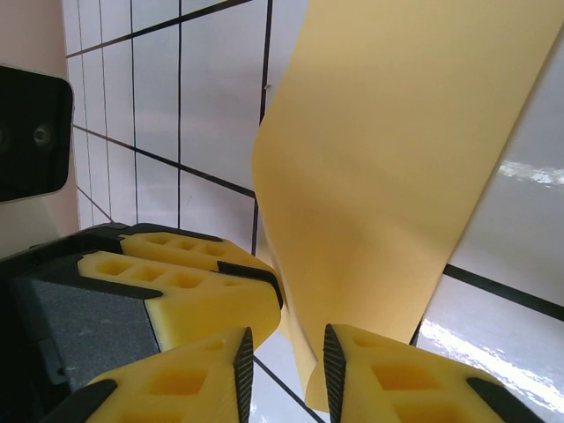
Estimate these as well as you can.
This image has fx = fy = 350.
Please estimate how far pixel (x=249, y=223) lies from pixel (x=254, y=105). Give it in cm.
That's roughly 6.5 centimetres.
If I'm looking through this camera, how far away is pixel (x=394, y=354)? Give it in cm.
About 7.1 centimetres.
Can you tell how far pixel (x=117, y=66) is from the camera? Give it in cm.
Looks like 34.7 centimetres.
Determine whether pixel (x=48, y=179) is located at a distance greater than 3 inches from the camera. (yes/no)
yes
